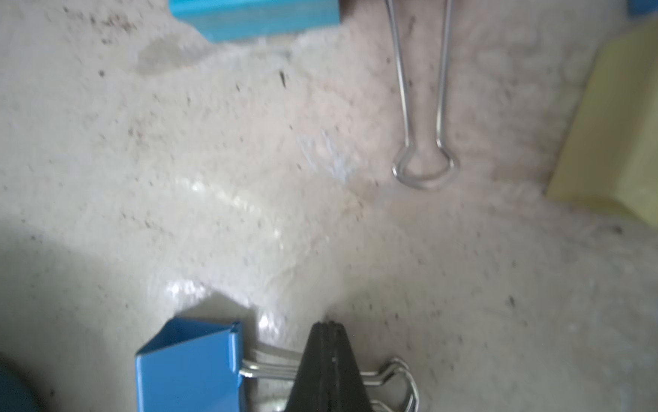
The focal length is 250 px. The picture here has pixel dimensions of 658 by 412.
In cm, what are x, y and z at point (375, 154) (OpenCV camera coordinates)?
(1.8, -1.8, 9.5)

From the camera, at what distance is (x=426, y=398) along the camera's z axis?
10.0 centimetres

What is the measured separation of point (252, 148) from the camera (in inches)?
3.89

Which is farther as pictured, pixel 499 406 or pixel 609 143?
pixel 499 406

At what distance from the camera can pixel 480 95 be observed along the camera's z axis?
0.296ft

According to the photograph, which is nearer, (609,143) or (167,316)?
(609,143)

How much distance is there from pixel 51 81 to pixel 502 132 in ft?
0.600

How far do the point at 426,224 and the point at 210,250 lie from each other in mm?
86

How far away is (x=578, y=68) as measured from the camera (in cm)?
8.7

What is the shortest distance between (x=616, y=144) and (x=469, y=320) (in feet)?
0.220

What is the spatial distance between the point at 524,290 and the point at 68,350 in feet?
0.621

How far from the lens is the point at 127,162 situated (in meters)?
0.104

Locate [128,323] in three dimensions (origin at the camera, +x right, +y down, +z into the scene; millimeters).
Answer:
(-85, 47, 109)

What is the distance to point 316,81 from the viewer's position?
0.312 ft

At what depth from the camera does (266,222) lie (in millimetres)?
100

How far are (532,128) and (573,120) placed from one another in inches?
0.54

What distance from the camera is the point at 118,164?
104mm

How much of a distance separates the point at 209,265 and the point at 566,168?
0.439 feet

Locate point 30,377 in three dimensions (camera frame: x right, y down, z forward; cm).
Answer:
(-13.3, 7.1, 11.4)

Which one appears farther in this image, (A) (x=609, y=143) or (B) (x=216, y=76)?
(B) (x=216, y=76)

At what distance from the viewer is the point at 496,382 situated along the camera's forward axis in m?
0.097
